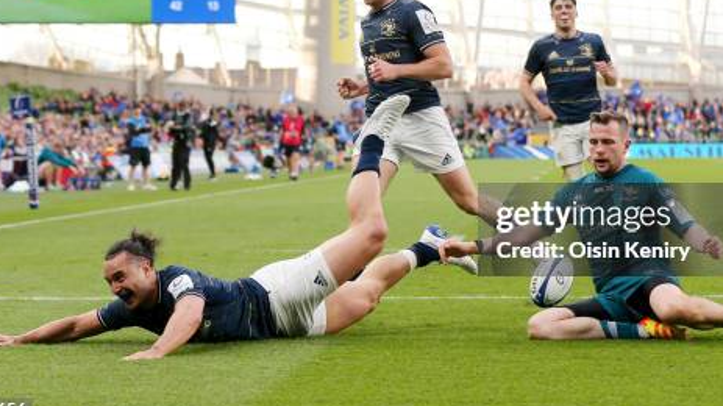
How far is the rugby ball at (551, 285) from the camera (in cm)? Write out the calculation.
Opposite edges: (551, 257), (551, 306)
Real size ~ 26.4 cm
Size in pixels = 306 - 257 = 49 px
Focal length ~ 1360 px
Distance = focal length * real size / size in pixels = 1360 * 26.4 / 49 = 732.7 cm
